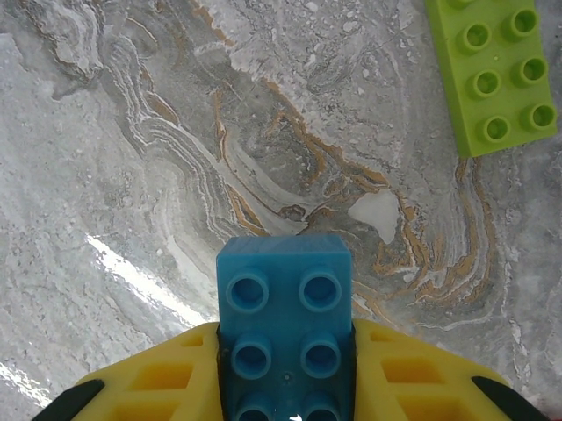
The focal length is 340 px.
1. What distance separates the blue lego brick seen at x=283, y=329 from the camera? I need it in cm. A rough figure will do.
8 cm
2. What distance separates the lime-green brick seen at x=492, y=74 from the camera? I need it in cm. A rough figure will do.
12 cm
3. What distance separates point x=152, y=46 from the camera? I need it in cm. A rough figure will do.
13 cm
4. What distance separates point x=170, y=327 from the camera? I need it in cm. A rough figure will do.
14 cm
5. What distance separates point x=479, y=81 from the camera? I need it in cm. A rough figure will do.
12 cm
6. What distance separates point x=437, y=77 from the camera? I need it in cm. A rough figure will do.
13 cm
